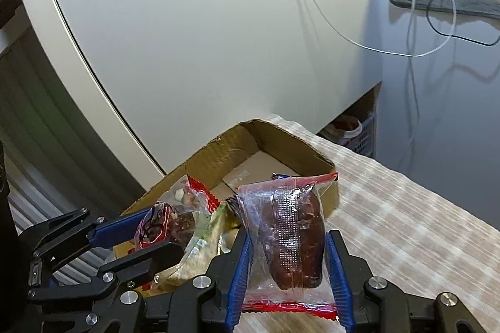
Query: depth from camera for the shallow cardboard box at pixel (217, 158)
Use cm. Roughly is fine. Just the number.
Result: 34
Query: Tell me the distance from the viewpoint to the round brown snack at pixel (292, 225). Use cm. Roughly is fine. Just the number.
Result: 11
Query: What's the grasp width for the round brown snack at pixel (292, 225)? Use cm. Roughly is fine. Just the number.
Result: 3
